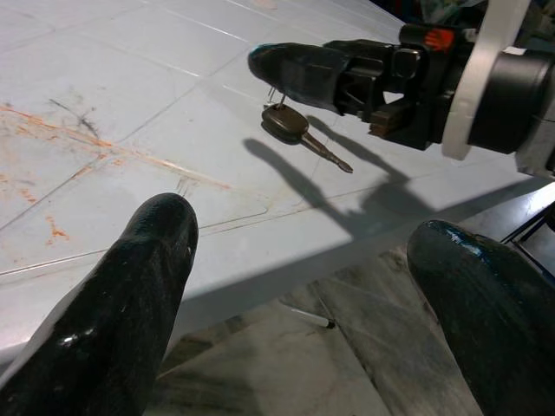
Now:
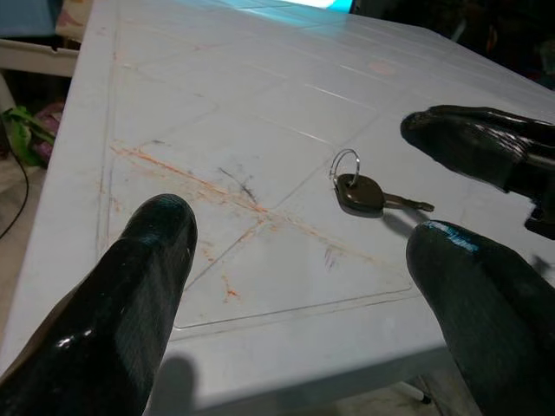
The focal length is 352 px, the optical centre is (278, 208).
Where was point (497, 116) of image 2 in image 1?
moved
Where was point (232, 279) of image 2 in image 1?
[61, 219]
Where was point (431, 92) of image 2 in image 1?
[309, 26]
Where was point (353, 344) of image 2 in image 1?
[201, 270]
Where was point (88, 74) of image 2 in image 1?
out of view
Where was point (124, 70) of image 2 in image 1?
out of view
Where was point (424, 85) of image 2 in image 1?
[303, 19]
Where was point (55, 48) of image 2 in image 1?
out of view
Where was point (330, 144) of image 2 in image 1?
[194, 74]
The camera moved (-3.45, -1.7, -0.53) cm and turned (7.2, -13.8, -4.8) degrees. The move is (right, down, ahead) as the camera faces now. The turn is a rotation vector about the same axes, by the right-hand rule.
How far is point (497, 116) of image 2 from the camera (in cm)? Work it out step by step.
In image 1: it moved, so can't triangulate
Estimated depth: about 16.8 cm
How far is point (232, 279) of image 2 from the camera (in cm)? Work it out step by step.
In image 1: (61, 219)
Lens distortion: small
Without the rotation = (61, 219) rotated by (-7.2, 13.8, 4.8) degrees = (161, 247)
Parallax in x = 161 - 232 = -71 px
Pixels from centre = 161 - 278 = -117 px
Depth = (focal length * move right - pixels from centre * move ahead) / parallax = (352 * (-3.45) - (-117) * (-0.53)) / (-71) = (-1214.4 - 62.01) / (-71) = -1276.41 / (-71) = 18.0 cm
